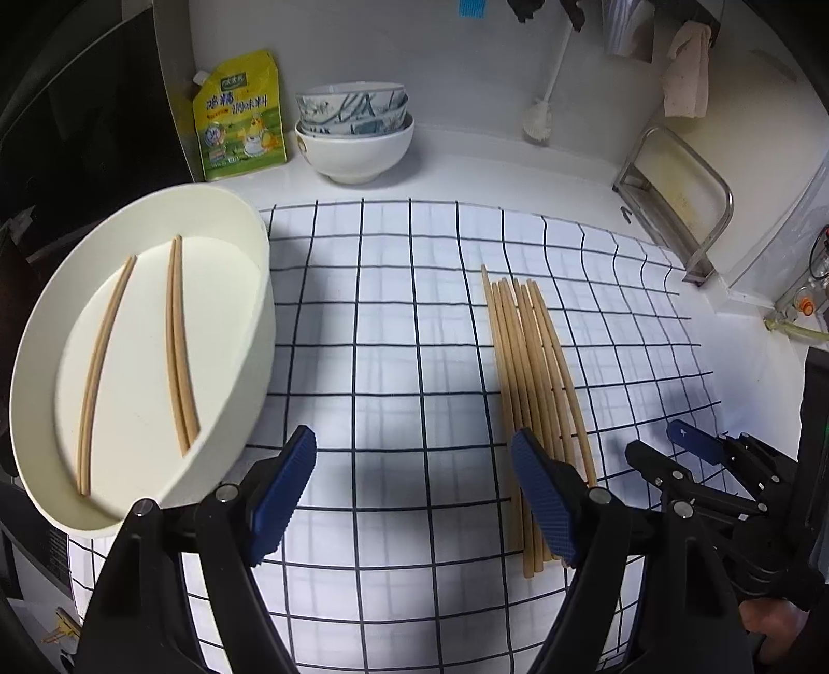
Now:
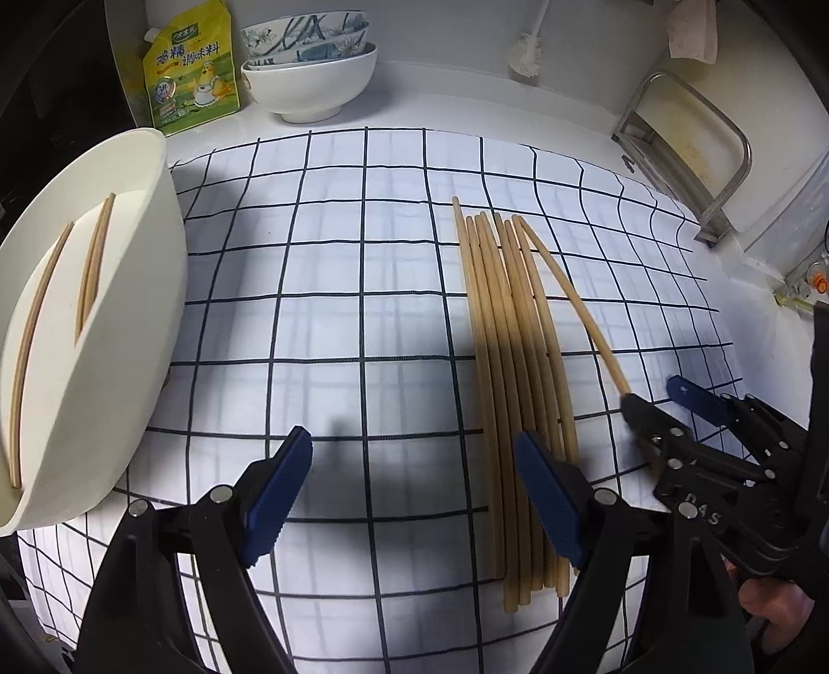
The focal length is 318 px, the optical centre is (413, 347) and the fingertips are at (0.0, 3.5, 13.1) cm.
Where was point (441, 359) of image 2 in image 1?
[477, 394]
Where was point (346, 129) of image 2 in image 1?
[392, 199]
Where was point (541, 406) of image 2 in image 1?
[548, 426]
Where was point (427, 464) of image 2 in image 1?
[468, 468]
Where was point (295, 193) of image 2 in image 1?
[356, 257]
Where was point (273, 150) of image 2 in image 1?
[331, 214]
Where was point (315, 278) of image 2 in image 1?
[382, 332]
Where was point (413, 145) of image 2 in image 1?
[448, 218]
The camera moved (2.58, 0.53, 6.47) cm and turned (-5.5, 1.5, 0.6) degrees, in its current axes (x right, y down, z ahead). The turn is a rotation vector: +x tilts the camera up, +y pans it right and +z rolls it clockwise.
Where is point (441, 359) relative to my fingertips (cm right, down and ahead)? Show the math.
In image 1: (477, 394)
Lens distortion: small
Corrected for the turn = (477, 394) rotated by (5.5, -1.5, -0.6) degrees = (468, 362)
Parallax in x = 468 - 441 = 27 px
Pixels from centre = 468 - 413 = 55 px
Depth = (focal length × move right - pixels from centre × move ahead) / parallax = (318 × 2.58 - 55 × 6.47) / 27 = (820.44 - 355.85) / 27 = 464.59 / 27 = 17.2 cm
Right of the camera = (x - centre x) × depth / focal length = (441 - 413) × 17.2 / 318 = 1.5 cm
Down from the camera = (y - centre y) × depth / focal length = (359 - 347) × 17.2 / 318 = 0.6 cm
From the fingertips = (right, down, depth) - fingertips = (1.5, 0.6, 17.2) - (0.0, 3.5, 13.1) = (1.5, -2.9, 4.1) cm
Would the fingertips close on that exact spot? no
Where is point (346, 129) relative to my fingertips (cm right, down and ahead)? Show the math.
In image 1: (392, 199)
Lens distortion: too large to triangulate
Estimated depth ≈ 21.2 cm
Right of the camera ≈ -5.6 cm
Down from the camera ≈ -17.9 cm
From the fingertips = (right, down, depth) - fingertips = (-5.6, -17.9, 21.2) - (0.0, 3.5, 13.1) = (-5.6, -21.4, 8.1) cm
Would the fingertips close on that exact spot? no
